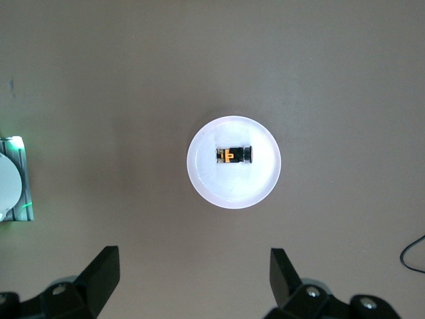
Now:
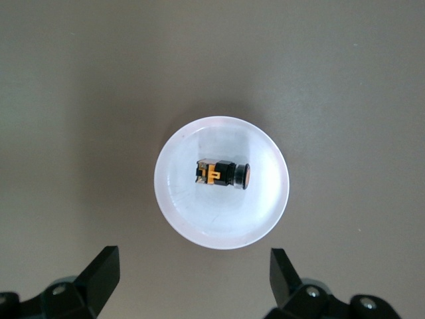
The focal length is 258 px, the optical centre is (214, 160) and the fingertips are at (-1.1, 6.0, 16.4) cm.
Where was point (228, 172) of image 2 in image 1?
[238, 153]
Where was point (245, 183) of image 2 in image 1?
[251, 159]
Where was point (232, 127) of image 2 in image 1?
[236, 123]
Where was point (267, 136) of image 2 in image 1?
[262, 126]
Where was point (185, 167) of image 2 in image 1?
[207, 155]
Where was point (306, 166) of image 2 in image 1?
[291, 143]
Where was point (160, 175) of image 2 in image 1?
[190, 163]
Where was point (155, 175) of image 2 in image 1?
[187, 163]
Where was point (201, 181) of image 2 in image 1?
[221, 161]
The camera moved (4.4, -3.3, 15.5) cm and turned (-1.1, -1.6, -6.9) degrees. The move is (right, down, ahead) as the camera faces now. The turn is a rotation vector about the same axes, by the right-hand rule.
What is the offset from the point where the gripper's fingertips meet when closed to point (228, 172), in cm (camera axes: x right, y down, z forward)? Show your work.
In image 1: (238, 153)
Lens distortion: small
With the camera's turn undone = (238, 153) rotated by (1.1, 1.6, 6.9) degrees = (246, 151)
Parallax in y = 151 - 172 = -21 px
Pixels from centre = 151 - 160 = -9 px
Depth = (focal length · move down - pixels from centre · move ahead) / parallax = (258 · (-3.3) - (-9) · 15.5) / (-21) = (-851.4 - (-139.5)) / (-21) = -711.9 / (-21) = 33.9 cm
Right of the camera = (x - centre x) · depth / focal length = (228 - 214) · 33.9 / 258 = 1.8 cm
Down from the camera = (y - centre y) · depth / focal length = (172 - 160) · 33.9 / 258 = 1.6 cm
From the fingertips = (right, down, depth) - fingertips = (1.8, 1.6, 33.9) - (-1.1, 6.0, 16.4) = (2.9, -4.4, 17.5) cm
Between the fingers? no
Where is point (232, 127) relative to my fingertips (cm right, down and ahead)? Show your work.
In image 1: (236, 123)
Lens distortion: small, but the point shifts too little to triangulate reliably
Depth by eye ≈ 34.8 cm
Right of the camera = (x - centre x) · depth / focal length = (232 - 214) · 34.8 / 258 = 2.4 cm
Down from the camera = (y - centre y) · depth / focal length = (127 - 160) · 34.8 / 258 = -4.5 cm
From the fingertips = (right, down, depth) - fingertips = (2.4, -4.5, 34.8) - (-1.1, 6.0, 16.4) = (3.5, -10.5, 18.4) cm
Between the fingers? no
